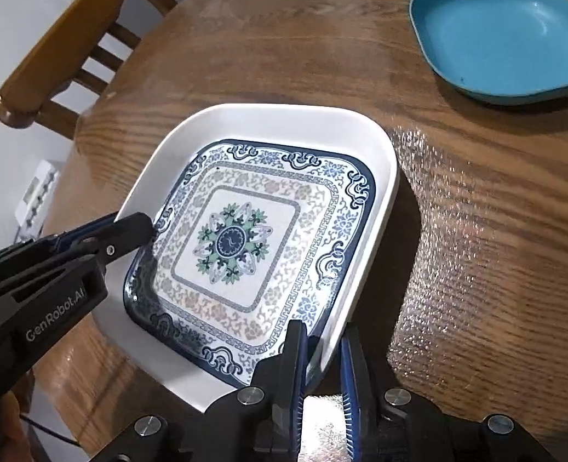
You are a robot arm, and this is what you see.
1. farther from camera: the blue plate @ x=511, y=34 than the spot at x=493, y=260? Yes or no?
yes
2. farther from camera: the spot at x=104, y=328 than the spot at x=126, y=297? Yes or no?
no
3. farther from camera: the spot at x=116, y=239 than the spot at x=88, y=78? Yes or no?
no
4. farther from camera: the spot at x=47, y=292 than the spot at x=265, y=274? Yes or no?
no
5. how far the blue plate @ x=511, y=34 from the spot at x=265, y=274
0.219 m
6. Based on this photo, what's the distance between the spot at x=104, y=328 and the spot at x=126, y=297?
0.030 m
